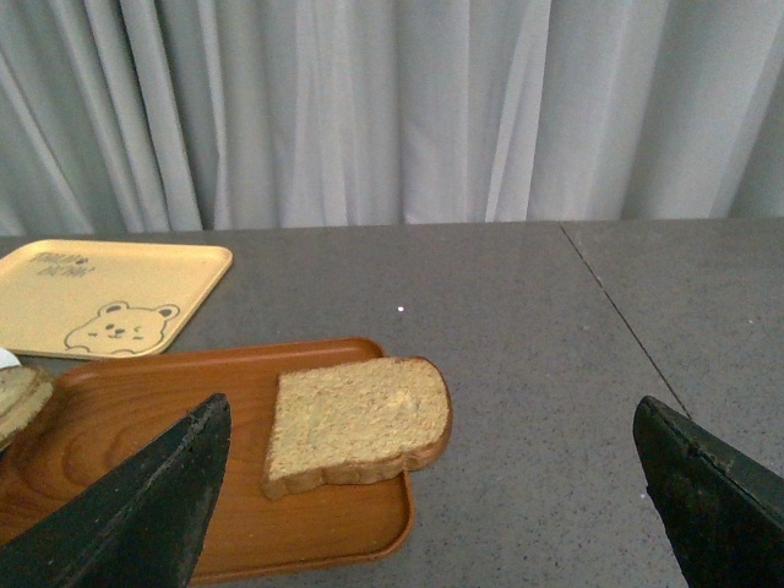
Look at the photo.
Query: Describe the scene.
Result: A slice of bread rests partly on a brown tray on a dark grey speckled surface, with another bread-like item at the left edge. Behind the tray is a pale yellow board with a bear drawing, and light grey curtains hang at the back. Two black gripper fingers reach in from the lower left and lower right.
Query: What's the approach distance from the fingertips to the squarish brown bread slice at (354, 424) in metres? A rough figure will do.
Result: 0.20 meters
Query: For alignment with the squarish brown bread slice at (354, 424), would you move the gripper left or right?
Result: left
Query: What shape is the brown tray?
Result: The brown tray is rectangular with rounded corners.
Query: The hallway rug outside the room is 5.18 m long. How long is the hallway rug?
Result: The hallway rug is 5.18 m long.
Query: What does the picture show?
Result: It shows a robot gripper's view of a bread slice on a brown tray, with a yellow bear-patterned board and grey curtains behind.
